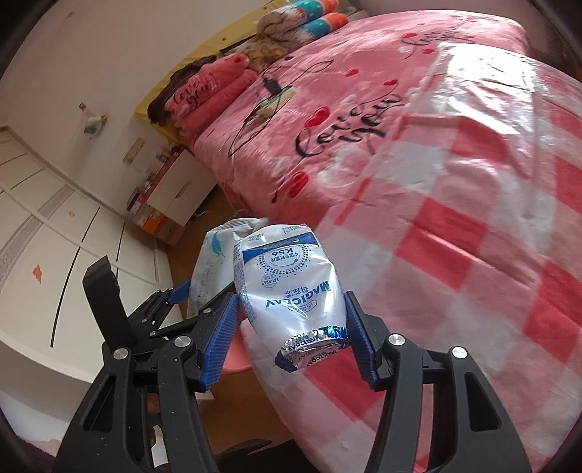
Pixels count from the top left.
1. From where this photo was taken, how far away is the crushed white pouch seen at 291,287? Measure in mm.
110
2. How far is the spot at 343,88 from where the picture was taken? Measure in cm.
53.1
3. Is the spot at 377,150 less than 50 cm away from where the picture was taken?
yep
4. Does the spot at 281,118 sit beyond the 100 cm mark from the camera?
nope
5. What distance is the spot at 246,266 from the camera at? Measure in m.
0.122
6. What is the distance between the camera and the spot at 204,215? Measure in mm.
1655
